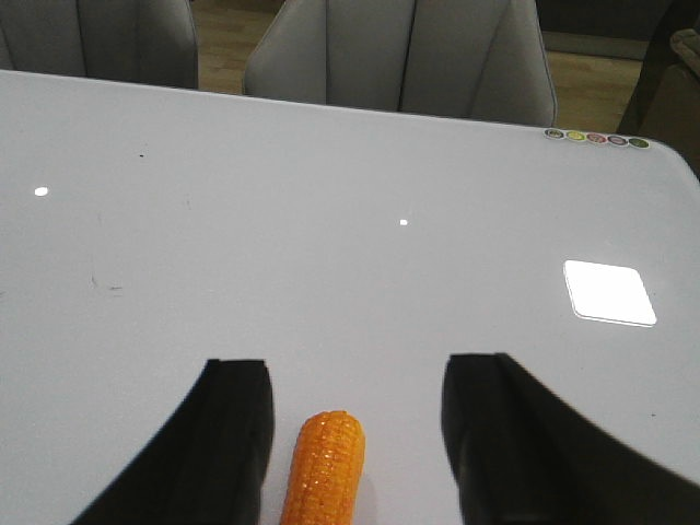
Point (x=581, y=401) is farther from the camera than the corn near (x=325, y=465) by ten centimetres.
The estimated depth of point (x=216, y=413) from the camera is nine centimetres.
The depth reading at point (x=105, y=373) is forty-one centimetres.
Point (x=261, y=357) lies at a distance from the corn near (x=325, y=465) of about thirteen centimetres.
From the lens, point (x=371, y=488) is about thirty-five centimetres away.
